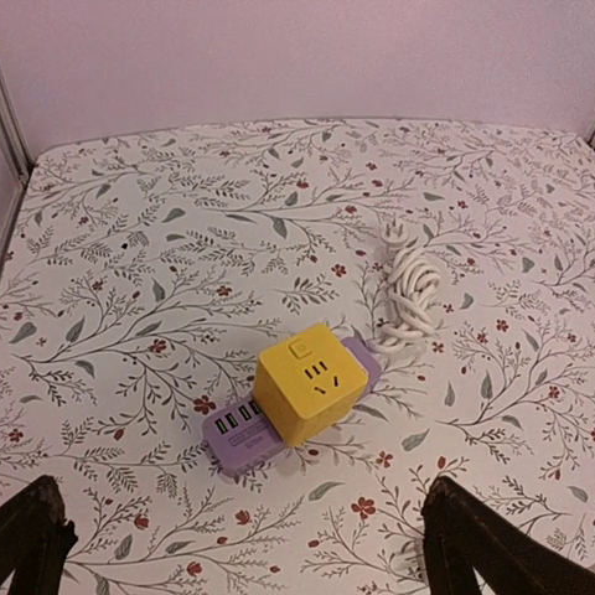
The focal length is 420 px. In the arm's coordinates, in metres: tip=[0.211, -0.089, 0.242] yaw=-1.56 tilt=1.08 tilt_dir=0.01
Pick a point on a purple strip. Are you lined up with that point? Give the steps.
Purple strip: at (241, 435)
Going straight down, the gripper lands at: (241, 547)
Gap right in the picture ≈ -0.001 m
Gap up in the picture ≈ 0.086 m
Picture right, in the arm's axes = (cos(yaw), sin(yaw)) = (cos(-1.56), sin(-1.56)) = (0.011, -1.000)
Picture up, in the arm's axes = (-sin(yaw), cos(yaw)) = (1.000, 0.011)
Move = gap right * picture right + gap up * picture up = -0.001 * (0.011, -1.000) + 0.086 * (1.000, 0.011) = (0.086, 0.002) m
New position = tip + move = (0.211, -0.089) + (0.086, 0.002) = (0.297, -0.087) m
Distance to move = sqrt(0.086^2 + 0.002^2) = 0.086 m
Lined up (within 0.02 m)? 0.086 >= 0.02, so no
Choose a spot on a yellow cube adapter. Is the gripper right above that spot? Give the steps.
Yellow cube adapter: at (311, 381)
Going straight down, the gripper lands at: (241, 547)
Gap right in the picture ≈ 0.046 m
Gap up in the picture ≈ 0.106 m
Picture right, in the arm's axes = (cos(yaw), sin(yaw)) = (cos(-1.56), sin(-1.56)) = (0.011, -1.000)
Picture up, in the arm's axes = (-sin(yaw), cos(yaw)) = (1.000, 0.011)
Move = gap right * picture right + gap up * picture up = 0.046 * (0.011, -1.000) + 0.106 * (1.000, 0.011) = (0.107, -0.045) m
New position = tip + move = (0.211, -0.089) + (0.107, -0.045) = (0.318, -0.134) m
Distance to move = sqrt(0.107^2 + (-0.045)^2) = 0.116 m
Lined up (within 0.02 m)? 0.116 >= 0.02, so no
